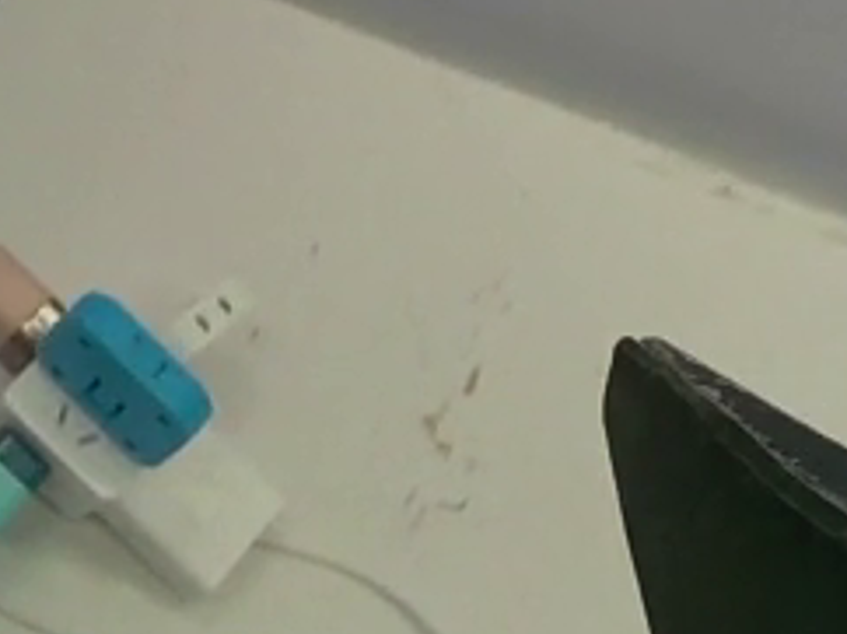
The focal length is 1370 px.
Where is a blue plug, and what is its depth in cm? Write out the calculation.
Pixel: (110, 380)
Edges: (62, 316), (188, 442)
Span in the image = √((188 - 62)² + (442 - 316)²) = 178 px
Real span ≈ 6.3 cm
Distance from the camera = focal length · real span / span in the image = 1370 · 6.3 / 178 = 48.5 cm
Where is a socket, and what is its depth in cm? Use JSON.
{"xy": [173, 509], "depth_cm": 54.4}
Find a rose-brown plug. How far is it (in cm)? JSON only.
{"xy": [1, 306], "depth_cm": 54.0}
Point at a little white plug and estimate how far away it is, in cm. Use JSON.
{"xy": [218, 309], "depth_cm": 55.9}
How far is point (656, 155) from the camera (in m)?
0.780
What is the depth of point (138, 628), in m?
0.549
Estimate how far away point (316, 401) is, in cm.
63.3
